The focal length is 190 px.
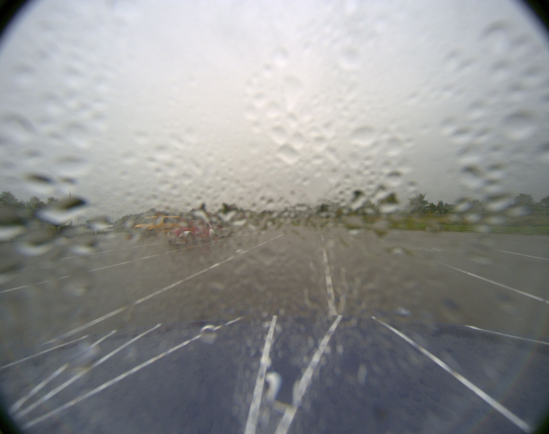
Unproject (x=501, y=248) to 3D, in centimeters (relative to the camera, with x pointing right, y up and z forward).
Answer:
(1026, -134, 874)

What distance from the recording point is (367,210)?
49117 mm

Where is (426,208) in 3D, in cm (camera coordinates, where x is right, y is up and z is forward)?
(4331, 295, 5534)

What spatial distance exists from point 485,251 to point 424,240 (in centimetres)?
387

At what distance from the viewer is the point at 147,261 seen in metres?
7.83

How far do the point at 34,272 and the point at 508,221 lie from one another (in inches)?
1035

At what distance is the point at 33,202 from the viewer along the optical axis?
25040 mm

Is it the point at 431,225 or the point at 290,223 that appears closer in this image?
the point at 431,225

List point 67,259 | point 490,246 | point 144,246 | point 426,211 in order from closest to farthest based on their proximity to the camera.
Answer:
point 67,259 < point 490,246 < point 144,246 < point 426,211

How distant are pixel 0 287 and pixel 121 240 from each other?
1312 centimetres

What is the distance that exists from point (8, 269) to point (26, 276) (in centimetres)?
211

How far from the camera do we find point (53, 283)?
5.32 m

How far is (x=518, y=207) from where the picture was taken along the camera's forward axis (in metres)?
69.4

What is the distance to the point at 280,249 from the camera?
31.9 feet

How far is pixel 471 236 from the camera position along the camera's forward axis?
12183 millimetres

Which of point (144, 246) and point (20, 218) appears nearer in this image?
point (144, 246)

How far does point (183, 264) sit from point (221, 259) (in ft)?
4.60

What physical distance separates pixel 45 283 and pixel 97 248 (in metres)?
8.28

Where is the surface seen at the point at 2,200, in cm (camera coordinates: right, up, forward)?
(-2828, 192, 1998)

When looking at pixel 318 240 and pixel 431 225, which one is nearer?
pixel 318 240

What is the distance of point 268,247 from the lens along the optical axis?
10.9m

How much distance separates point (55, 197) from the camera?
100 feet

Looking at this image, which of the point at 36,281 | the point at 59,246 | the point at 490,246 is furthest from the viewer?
the point at 59,246
